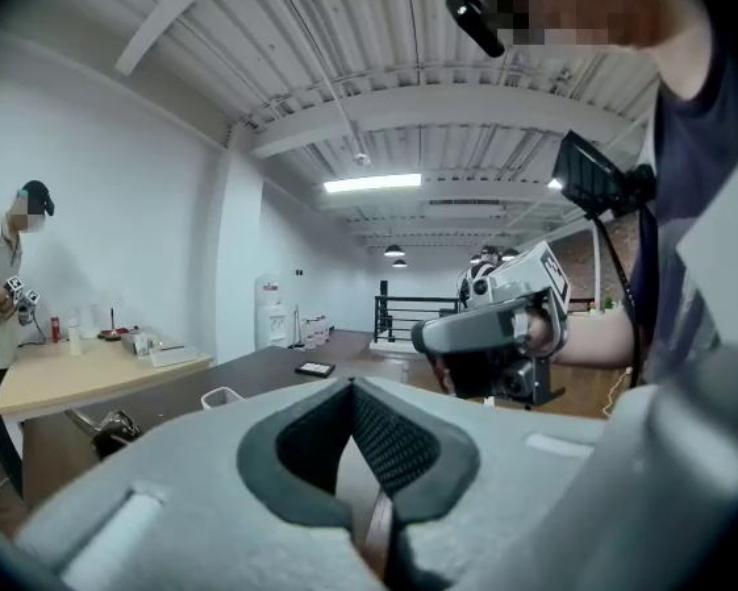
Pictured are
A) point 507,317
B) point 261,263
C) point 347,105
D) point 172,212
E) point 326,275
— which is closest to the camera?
point 507,317

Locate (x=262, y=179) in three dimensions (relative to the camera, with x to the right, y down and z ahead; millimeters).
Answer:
(-1269, -1393, 1971)

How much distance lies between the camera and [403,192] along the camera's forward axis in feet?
10.819

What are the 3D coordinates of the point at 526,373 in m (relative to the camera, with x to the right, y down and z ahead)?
(0.140, 0.070, 0.148)

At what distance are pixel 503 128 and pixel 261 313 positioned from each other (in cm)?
377.0

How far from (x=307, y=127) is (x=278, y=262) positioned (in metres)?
1.933

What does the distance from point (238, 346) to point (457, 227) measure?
194.61 inches

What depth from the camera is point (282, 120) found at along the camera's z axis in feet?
5.252

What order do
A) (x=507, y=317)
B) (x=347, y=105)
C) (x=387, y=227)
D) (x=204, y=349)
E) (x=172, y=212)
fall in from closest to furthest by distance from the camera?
(x=507, y=317) < (x=172, y=212) < (x=347, y=105) < (x=204, y=349) < (x=387, y=227)

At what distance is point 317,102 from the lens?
1.485 metres

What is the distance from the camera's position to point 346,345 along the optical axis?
3887 mm

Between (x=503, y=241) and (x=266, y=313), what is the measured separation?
603.9 centimetres

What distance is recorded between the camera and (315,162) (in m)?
2.586

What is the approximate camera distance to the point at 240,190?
1.692m

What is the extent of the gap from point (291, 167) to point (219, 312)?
8.112ft

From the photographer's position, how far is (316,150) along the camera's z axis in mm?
2306

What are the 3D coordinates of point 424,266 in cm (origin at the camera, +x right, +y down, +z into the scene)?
(148.8, -76.7, 523.9)

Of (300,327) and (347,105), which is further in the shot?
(300,327)

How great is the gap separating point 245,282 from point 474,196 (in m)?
3.754

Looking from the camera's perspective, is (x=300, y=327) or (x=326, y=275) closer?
(x=300, y=327)

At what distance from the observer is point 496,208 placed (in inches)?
136.59

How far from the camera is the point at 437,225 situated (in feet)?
15.242

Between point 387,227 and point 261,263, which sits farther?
point 387,227
